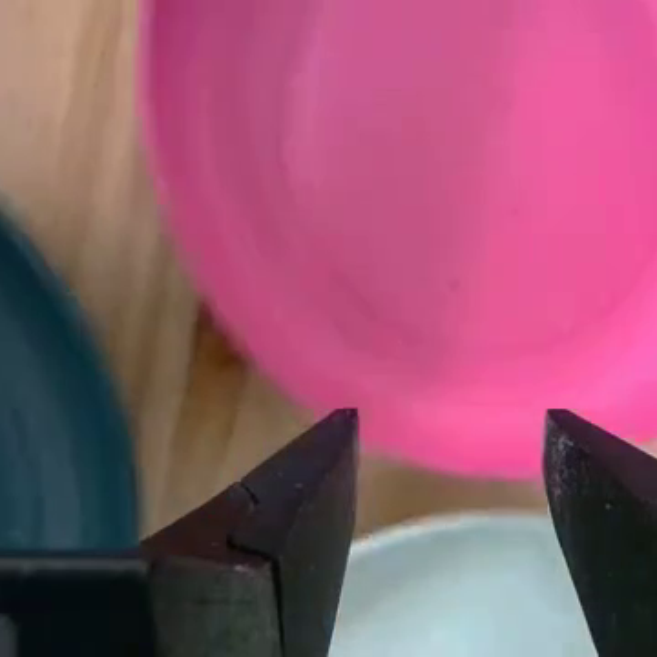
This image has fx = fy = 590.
**Question:** Taking the hot pink plate located at (475, 201) as the starting point, is the pale mint plate located at (446, 584) up or down in the frame?
**Answer:** down

**Question:** Looking at the image, is the hot pink plate located at (475, 201) to the left or to the right of the gripper's fingertips?
**Answer:** right

**Question:** Must the pale mint plate located at (446, 584) go left or right to be in the horizontal centre of the picture?
**Answer:** left

**Question:** fingertips short of the pale mint plate located at (446, 584) after moving the gripper 9 cm forward? Yes or no?
**Answer:** no

